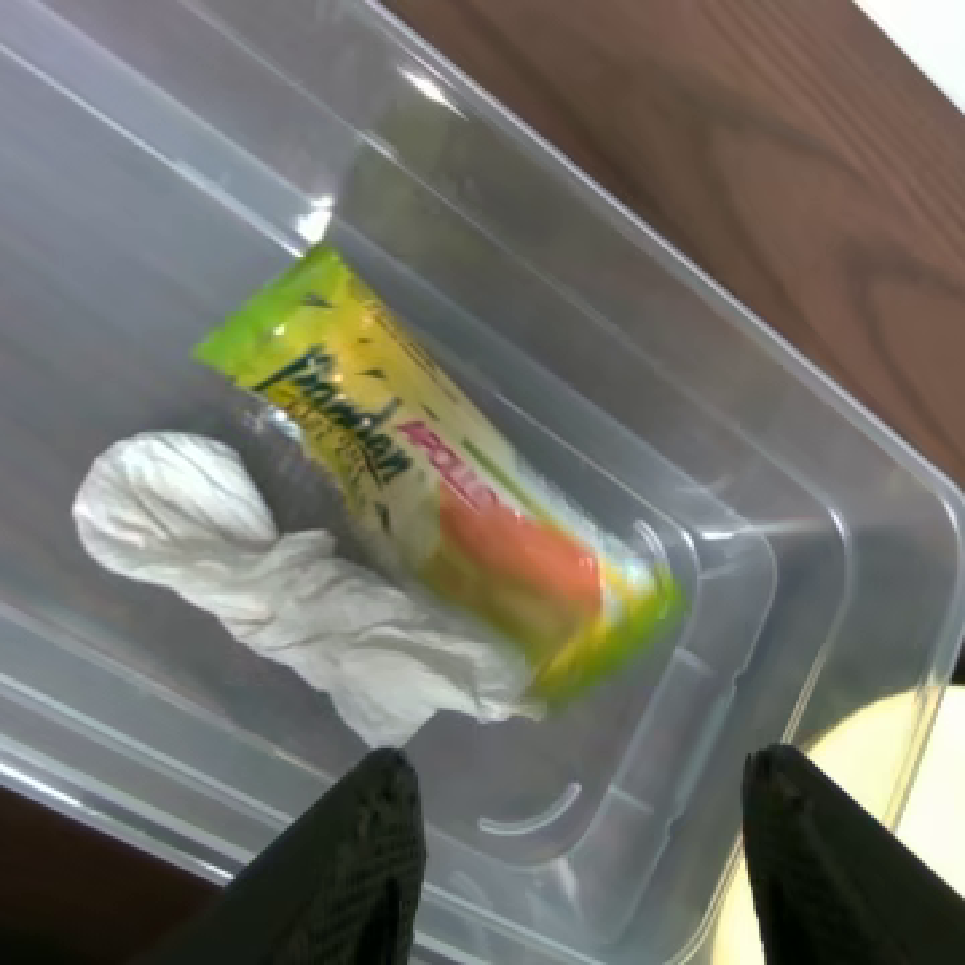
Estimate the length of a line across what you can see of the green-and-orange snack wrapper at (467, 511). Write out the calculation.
Actual size: about 13.2 cm
Endpoints: (249, 302), (623, 660)
Size in the image = sqrt((623 - 249)^2 + (660 - 302)^2) = 518 px
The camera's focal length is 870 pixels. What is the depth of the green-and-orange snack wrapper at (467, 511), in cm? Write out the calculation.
Depth = focal length * actual size / size in the image = 870 * 13.2 / 518 = 22.2 cm
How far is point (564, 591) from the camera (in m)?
0.229
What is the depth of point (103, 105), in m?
0.224
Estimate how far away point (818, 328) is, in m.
0.314
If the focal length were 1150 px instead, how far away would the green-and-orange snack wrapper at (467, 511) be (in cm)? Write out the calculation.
Depth = focal length * actual size / size in the image = 1150 * 13.2 / 518 = 29.3 cm
